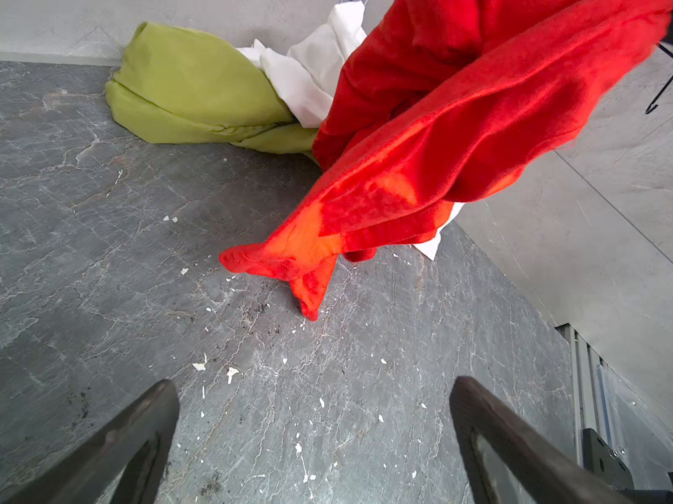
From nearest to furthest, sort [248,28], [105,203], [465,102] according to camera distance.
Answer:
[465,102]
[105,203]
[248,28]

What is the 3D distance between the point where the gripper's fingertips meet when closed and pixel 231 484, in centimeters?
13.9

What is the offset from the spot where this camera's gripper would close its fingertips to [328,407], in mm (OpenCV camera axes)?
(0, 74, 146)

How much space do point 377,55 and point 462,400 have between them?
0.577 feet

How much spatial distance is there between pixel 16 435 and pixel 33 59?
1.087 ft

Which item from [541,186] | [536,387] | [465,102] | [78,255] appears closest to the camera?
[465,102]

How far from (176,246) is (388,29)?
0.222 meters

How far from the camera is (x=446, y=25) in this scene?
0.455 ft

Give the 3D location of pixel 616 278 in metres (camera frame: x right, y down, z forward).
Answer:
(0.492, 0.042, 0.541)

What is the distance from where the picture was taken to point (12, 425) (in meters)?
0.141

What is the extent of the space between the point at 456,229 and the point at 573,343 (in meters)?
0.289

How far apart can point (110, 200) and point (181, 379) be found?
0.157 metres

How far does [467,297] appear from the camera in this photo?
0.445 m

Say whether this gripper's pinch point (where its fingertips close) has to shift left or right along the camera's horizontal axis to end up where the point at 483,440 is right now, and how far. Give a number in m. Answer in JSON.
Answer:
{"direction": "right", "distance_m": 0.051}

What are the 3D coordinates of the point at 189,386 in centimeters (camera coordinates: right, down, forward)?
(-10.5, 8.9, 19.4)

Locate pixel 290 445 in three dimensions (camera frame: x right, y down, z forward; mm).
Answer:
(-35, 134, 210)

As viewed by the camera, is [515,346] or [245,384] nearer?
[245,384]

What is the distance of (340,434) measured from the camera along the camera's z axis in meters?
0.235

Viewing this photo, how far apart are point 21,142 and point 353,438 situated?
0.361 m

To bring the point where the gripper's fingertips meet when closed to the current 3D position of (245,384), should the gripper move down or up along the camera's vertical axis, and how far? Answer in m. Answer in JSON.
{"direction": "down", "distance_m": 0.047}

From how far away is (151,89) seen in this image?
0.252m

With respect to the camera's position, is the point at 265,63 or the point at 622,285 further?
the point at 622,285

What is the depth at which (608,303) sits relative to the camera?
0.557m

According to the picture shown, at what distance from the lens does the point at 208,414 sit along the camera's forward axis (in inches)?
7.56

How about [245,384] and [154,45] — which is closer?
[245,384]

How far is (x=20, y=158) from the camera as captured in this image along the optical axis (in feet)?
0.679

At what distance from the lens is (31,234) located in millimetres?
186
